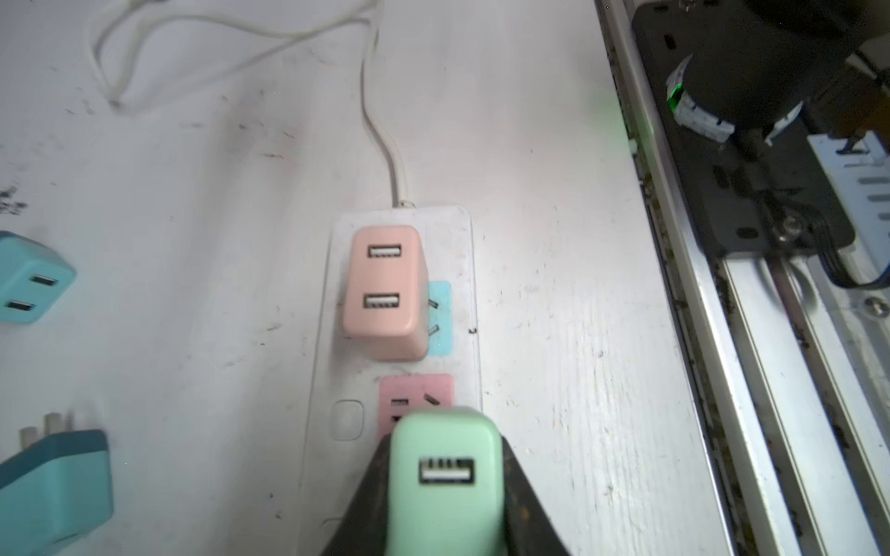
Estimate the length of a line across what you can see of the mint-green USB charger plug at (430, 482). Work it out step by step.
Actual size ≈ 2.5 cm
Edges: (388, 482), (503, 482)
Size in the image = 503 - 388 = 115 px
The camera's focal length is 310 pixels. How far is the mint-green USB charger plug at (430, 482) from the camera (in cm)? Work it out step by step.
Depth = focal length × actual size / size in the image = 310 × 2.5 / 115 = 6.7 cm
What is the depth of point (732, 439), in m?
0.153
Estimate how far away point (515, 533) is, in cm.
6.3
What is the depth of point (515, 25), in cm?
26.4
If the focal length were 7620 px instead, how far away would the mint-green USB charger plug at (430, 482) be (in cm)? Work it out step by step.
Depth = focal length × actual size / size in the image = 7620 × 2.5 / 115 = 165.7 cm
